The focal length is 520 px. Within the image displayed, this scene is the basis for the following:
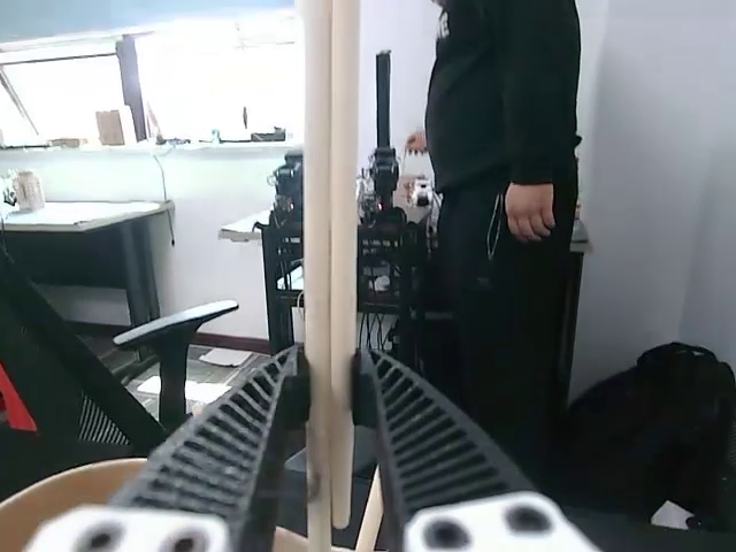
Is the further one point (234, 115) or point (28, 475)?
point (234, 115)

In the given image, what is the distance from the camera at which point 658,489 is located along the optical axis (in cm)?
110.3

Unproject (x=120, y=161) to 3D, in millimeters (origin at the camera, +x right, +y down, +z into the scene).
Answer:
(-972, -432, 2114)

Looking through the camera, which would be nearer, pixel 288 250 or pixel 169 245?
pixel 288 250

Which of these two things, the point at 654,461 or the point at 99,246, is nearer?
the point at 654,461

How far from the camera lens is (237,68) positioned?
1941mm

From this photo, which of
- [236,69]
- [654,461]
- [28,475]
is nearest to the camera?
[28,475]

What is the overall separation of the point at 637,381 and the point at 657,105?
67.5cm

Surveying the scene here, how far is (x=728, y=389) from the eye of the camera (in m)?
1.116

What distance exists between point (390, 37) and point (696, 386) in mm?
1300

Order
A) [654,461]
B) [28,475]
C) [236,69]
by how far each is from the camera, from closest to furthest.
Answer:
[28,475], [654,461], [236,69]

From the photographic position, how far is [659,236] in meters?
1.340

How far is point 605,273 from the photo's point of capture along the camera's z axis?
145.2cm

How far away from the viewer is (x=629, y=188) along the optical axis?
1.366m

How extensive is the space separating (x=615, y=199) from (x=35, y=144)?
7.400ft

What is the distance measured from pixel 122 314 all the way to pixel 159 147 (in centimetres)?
69.9

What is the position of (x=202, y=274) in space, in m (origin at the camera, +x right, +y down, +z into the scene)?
(-0.649, 0.023, 2.141)

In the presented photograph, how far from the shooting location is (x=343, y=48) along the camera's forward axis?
0.363 ft

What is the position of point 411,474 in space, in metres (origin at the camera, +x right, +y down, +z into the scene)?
(0.008, 0.035, 0.089)

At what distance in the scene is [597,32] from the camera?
1.355m

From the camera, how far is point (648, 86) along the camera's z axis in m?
1.293

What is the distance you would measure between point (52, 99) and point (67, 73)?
0.140 m

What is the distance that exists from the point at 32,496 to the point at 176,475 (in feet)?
0.401
